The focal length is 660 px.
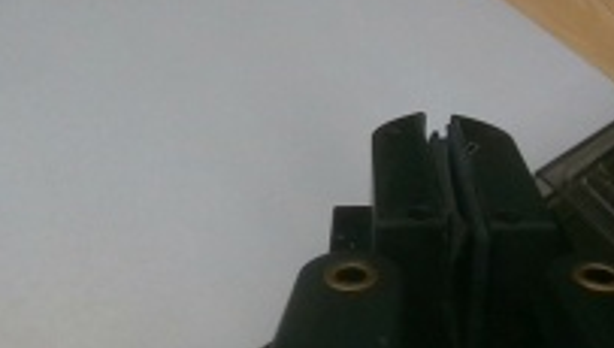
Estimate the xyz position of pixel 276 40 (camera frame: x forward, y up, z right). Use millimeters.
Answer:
(387, 79, -17)

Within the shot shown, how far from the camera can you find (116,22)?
39.4 centimetres

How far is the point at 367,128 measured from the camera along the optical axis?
348 mm

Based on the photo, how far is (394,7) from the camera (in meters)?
0.406

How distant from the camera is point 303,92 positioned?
36.3cm

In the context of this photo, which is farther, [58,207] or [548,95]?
[548,95]

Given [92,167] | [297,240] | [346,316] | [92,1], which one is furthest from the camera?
[92,1]

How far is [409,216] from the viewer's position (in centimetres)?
8.2

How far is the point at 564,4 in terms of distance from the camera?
44.2cm

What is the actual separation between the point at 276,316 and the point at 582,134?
191mm

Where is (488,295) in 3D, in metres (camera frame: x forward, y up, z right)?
(0.079, -0.015, 0.022)

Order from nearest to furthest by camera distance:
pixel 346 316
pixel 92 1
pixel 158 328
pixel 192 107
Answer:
pixel 346 316
pixel 158 328
pixel 192 107
pixel 92 1

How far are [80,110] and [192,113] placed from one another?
0.189ft

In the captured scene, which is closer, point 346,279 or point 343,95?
point 346,279

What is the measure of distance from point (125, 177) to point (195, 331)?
8.9 cm

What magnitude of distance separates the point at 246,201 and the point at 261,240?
0.91 inches

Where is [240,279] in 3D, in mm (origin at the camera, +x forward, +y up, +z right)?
(297, -46, -28)

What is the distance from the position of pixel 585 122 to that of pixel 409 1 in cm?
13.5

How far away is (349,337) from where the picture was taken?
65 mm

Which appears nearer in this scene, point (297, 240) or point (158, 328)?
point (158, 328)

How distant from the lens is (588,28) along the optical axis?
426 mm

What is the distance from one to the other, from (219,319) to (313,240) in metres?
0.054

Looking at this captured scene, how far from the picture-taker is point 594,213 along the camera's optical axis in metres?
0.194
